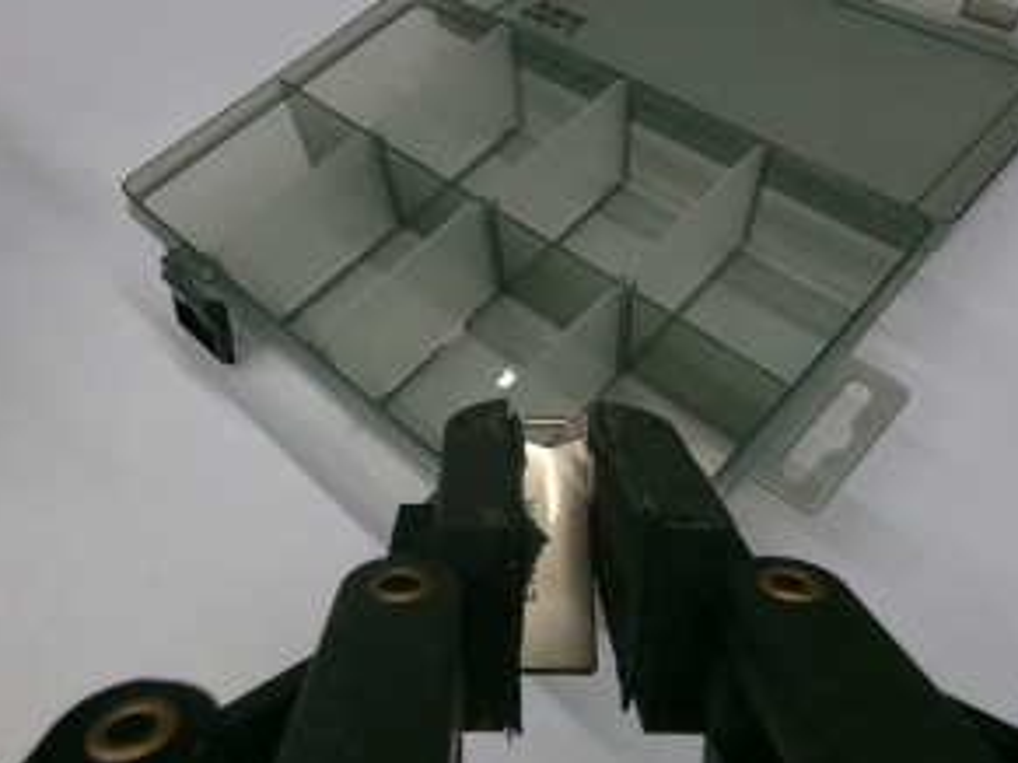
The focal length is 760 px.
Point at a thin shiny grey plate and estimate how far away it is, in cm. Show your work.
Location: (557, 561)
Opposite edges: (559, 446), (559, 673)
Span in pixels = 673 − 446 = 227 px
True span ≈ 2.7 cm
Depth = focal length × true span / span in pixels = 760 × 2.7 / 227 = 9.0 cm
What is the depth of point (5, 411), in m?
0.247
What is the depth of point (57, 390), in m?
0.248
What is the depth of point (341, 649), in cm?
6.1
